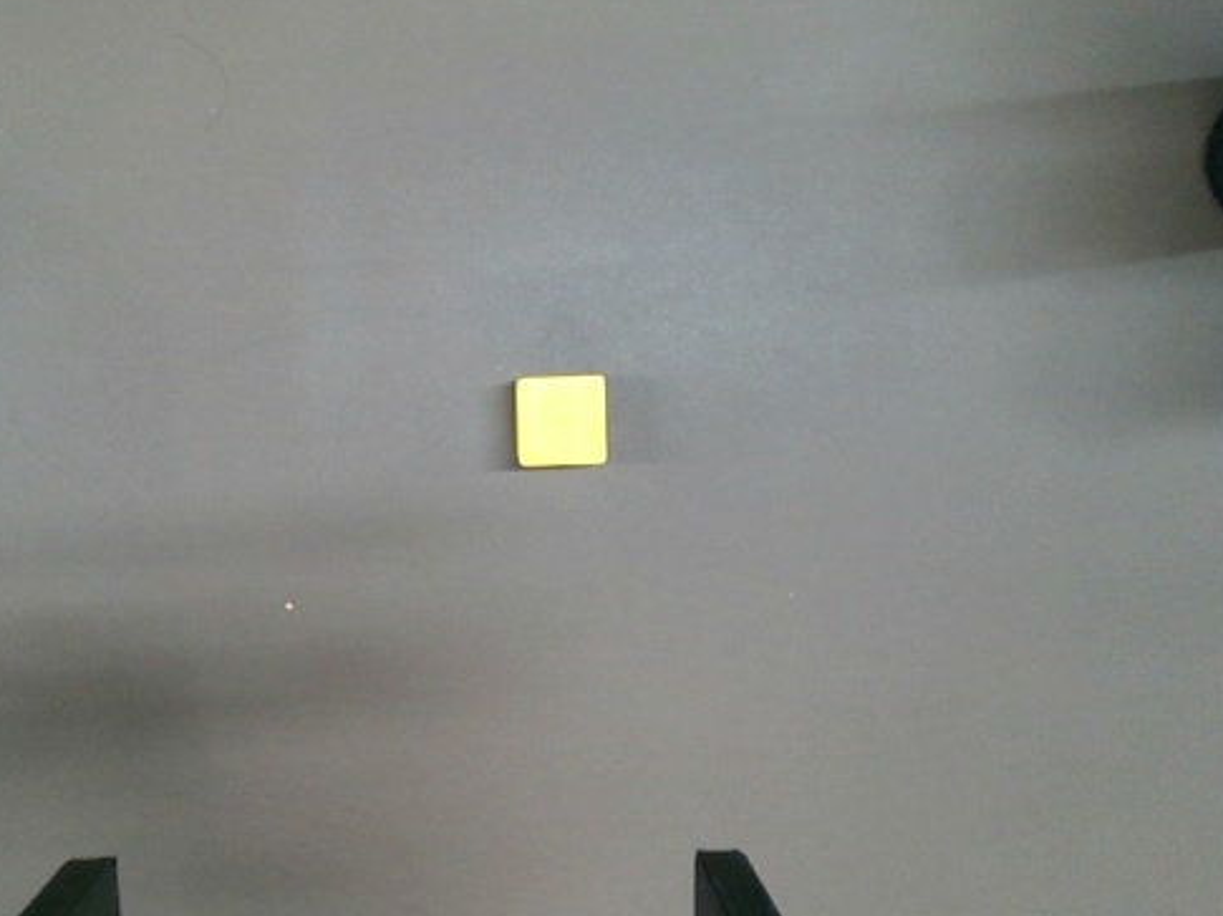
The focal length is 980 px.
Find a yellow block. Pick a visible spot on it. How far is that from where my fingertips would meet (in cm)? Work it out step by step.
Where the fingertips would meet: at (408, 871), depth ≈ 16.4 cm
Yellow block: at (558, 410), depth ≈ 55.6 cm
Forward = object depth - fingertip depth = 55.6 - 16.4 = 39.2 cm
Right of the fingertips ≈ 5.9 cm
Down from the fingertips ≈ -12.0 cm
Distance = sqrt(forward^2 + right^2 + down^2) = sqrt(39.2^2 + 5.9^2 + (-12.0)^2) = 41.4 cm
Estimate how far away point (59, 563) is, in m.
0.61
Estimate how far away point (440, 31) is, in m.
0.56
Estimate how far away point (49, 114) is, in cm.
57.1
